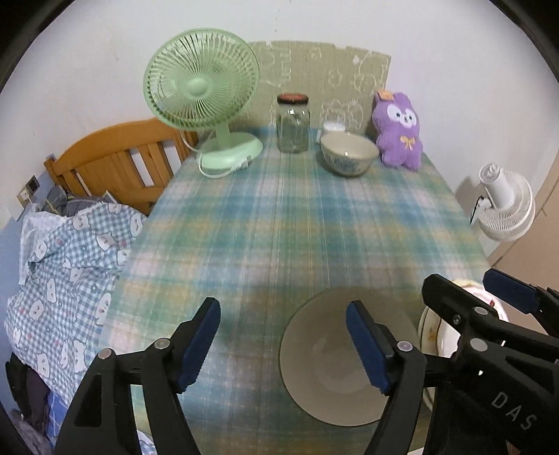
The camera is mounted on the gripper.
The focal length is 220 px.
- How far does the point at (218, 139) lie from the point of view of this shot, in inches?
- 18 in
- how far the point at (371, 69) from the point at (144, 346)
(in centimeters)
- 75 cm
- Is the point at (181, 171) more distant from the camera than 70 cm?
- No
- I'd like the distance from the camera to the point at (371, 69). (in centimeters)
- 39 cm
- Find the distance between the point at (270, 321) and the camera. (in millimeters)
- 256 mm
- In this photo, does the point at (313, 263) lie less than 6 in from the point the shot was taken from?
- No
